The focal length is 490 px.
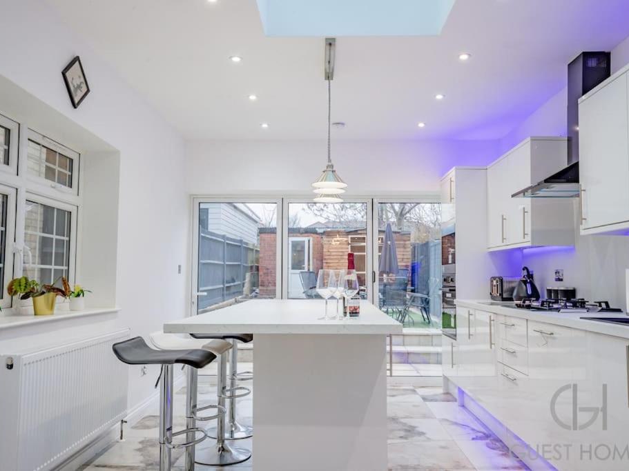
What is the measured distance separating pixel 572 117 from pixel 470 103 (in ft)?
3.38

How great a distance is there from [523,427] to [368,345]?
1404 mm

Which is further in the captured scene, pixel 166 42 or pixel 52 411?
pixel 166 42

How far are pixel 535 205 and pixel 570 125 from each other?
0.60 m

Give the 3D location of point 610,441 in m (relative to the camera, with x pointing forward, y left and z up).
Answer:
(2.09, -1.27, -0.89)

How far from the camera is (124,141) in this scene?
3735mm

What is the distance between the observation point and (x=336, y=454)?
7.00 feet

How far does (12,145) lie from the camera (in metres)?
2.83

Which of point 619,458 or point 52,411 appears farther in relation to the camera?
point 52,411

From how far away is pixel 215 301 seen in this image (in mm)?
5696

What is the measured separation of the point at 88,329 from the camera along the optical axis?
10.6ft

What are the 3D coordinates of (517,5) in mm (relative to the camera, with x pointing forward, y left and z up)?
(2650, -1106, 1253)

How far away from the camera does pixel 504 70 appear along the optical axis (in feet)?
11.5

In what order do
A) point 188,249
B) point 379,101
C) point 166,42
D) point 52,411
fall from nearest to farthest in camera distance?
point 52,411 → point 166,42 → point 379,101 → point 188,249

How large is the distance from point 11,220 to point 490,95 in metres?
3.58

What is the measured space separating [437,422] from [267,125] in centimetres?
312

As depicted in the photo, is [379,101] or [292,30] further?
[379,101]

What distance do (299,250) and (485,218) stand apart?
2.11 meters

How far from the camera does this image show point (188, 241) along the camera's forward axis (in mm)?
5583

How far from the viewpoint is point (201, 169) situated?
214 inches

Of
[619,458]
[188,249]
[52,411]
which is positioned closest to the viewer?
[619,458]

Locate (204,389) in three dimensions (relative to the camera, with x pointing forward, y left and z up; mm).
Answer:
(4977, 1130, -1575)

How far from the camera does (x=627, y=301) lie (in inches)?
103
